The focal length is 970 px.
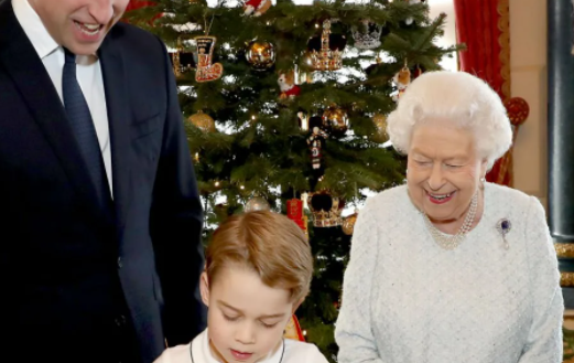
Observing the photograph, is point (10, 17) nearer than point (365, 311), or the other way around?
point (10, 17)

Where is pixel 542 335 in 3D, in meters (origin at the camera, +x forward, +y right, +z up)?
(2.23, 0.60, -0.36)

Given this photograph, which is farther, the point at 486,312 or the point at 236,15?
the point at 236,15

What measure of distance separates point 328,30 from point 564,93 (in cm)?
205

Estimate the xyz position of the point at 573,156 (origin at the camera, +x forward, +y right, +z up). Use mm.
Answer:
(5056, 1508, 135)

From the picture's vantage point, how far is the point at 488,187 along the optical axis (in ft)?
7.60

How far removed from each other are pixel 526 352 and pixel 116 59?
3.72ft

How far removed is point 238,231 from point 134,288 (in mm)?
332

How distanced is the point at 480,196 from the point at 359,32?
139 centimetres

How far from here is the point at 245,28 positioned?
354cm

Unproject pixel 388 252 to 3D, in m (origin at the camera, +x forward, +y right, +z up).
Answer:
(2.29, 0.24, -0.17)

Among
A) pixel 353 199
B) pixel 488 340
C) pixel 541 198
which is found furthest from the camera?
pixel 541 198

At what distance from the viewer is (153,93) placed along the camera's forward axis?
2047 millimetres

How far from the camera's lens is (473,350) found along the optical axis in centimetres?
221

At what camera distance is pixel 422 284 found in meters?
2.25

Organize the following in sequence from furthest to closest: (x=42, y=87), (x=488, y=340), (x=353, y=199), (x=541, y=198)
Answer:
(x=541, y=198), (x=353, y=199), (x=488, y=340), (x=42, y=87)

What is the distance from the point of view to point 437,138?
2142mm

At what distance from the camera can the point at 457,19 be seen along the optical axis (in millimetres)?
5619

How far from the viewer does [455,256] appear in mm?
2256

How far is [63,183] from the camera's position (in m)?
1.85

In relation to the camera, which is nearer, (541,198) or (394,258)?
(394,258)

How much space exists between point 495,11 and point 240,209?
2.74 m

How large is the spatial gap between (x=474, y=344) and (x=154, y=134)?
2.83 feet
